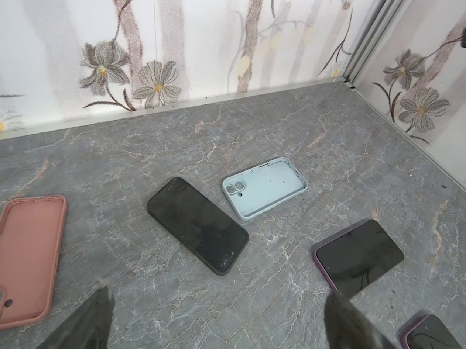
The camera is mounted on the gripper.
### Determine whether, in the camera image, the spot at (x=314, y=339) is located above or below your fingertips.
Below

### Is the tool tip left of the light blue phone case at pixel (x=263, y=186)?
Yes

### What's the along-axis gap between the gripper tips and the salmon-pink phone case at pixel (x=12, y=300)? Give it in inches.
4.8 inches

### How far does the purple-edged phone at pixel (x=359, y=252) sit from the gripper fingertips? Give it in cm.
36.7 centimetres

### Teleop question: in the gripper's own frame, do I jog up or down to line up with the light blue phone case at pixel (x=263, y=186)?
Down

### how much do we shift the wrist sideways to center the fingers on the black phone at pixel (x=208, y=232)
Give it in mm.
Left: 10 millimetres

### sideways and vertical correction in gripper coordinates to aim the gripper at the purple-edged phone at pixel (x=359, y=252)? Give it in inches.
Right: 8.6 inches / down: 8.0 inches

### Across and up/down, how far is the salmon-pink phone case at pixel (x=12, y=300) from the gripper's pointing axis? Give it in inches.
Left: 9.1 inches / down: 6.7 inches

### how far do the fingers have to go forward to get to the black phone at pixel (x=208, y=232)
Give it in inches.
8.4 inches

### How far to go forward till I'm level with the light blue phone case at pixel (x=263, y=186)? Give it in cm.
30.5 centimetres

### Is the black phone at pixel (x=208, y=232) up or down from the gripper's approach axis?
Down

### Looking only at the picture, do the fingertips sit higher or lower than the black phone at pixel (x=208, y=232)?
Lower

